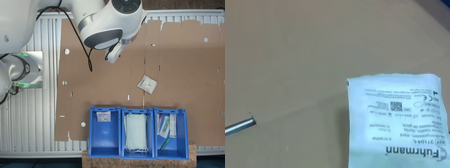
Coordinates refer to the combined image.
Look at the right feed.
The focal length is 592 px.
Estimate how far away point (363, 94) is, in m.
0.413
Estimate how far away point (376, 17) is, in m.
0.520
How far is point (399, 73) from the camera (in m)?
0.476
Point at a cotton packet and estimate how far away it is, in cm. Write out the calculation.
Location: (399, 127)
Edges: (349, 127), (448, 127)
Size in the image = 448 - 349 = 99 px
Real size ≈ 6.9 cm
Distance from the camera = focal length * real size / size in the image = 592 * 6.9 / 99 = 41.3 cm
